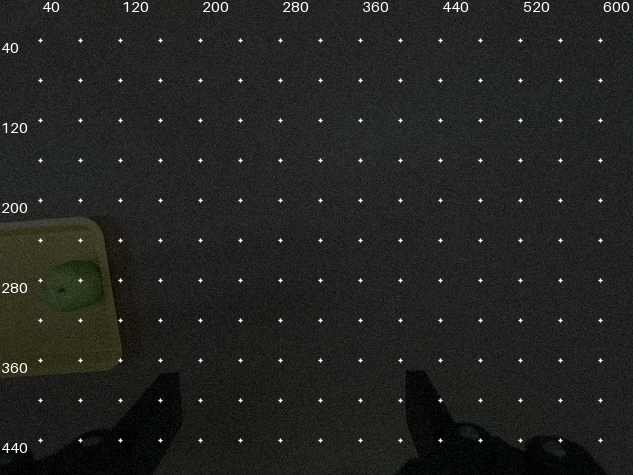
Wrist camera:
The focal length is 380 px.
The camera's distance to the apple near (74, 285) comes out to 58 cm.
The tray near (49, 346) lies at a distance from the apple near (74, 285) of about 18 cm.
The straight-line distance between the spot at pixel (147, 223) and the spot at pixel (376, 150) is 40 cm.
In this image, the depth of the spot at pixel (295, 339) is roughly 66 cm.
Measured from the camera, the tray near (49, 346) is 67 cm away.
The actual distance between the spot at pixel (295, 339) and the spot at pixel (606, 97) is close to 63 cm.
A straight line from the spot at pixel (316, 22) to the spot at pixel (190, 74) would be 21 cm long.
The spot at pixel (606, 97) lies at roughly 59 cm from the camera.
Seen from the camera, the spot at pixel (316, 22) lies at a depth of 58 cm.
